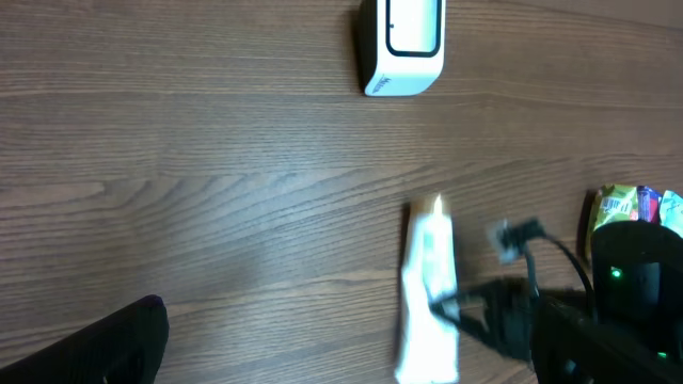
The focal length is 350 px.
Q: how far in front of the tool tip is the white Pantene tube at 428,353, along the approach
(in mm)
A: That'd be 207 mm.
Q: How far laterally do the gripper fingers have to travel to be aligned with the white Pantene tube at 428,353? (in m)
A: Probably 0.098 m right.
